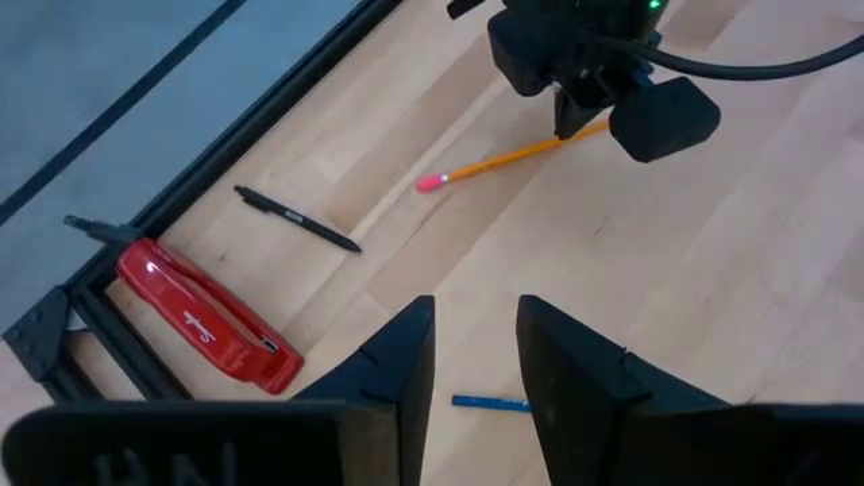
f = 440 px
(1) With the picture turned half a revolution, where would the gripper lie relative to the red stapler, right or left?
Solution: Left.
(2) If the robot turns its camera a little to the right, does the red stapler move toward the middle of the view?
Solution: No.
